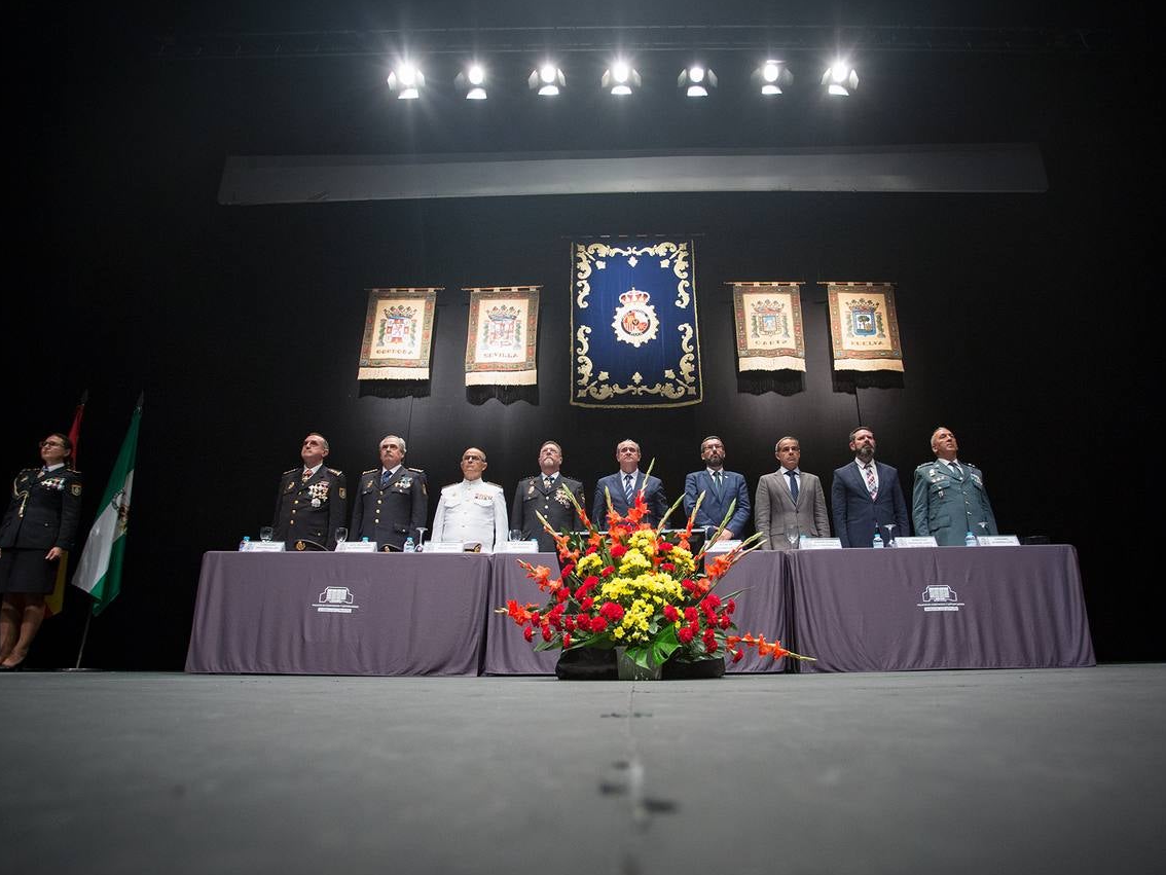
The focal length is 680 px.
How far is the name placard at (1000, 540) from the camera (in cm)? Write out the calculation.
Opposite edges: (973, 545), (1021, 544)
Real span ≈ 22.8 cm
Span in the image = √((1021 - 973)² + (545 - 544)²) = 48 px
Depth = focal length · real span / span in the image = 680 · 22.8 / 48 = 323.0 cm
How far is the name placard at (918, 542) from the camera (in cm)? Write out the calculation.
Opposite edges: (893, 542), (936, 541)
Real span ≈ 20.4 cm
Span in the image = √((936 - 893)² + (542 - 541)²) = 43 px
Depth = focal length · real span / span in the image = 680 · 20.4 / 43 = 322.6 cm
